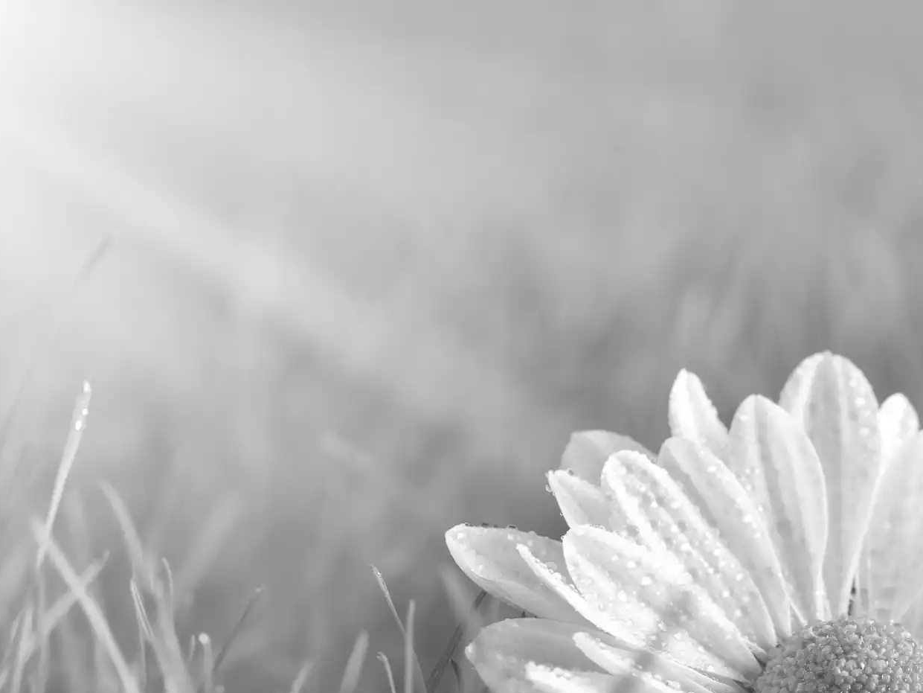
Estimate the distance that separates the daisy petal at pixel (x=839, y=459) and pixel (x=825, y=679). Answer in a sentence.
The daisy petal at pixel (x=839, y=459) and pixel (x=825, y=679) sit about 0.023 m from each other.
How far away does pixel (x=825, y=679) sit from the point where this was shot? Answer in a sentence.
The photo places pixel (x=825, y=679) at a depth of 0.145 m.
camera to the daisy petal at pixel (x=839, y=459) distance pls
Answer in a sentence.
Looking through the camera, the daisy petal at pixel (x=839, y=459) is about 0.162 m away.
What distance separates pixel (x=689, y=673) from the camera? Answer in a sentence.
Looking through the camera, pixel (x=689, y=673) is about 0.147 m away.
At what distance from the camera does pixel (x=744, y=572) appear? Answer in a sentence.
The camera is separated from pixel (x=744, y=572) by 0.154 m.
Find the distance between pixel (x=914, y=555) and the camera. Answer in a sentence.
Pixel (x=914, y=555) has a depth from the camera of 0.159 m.
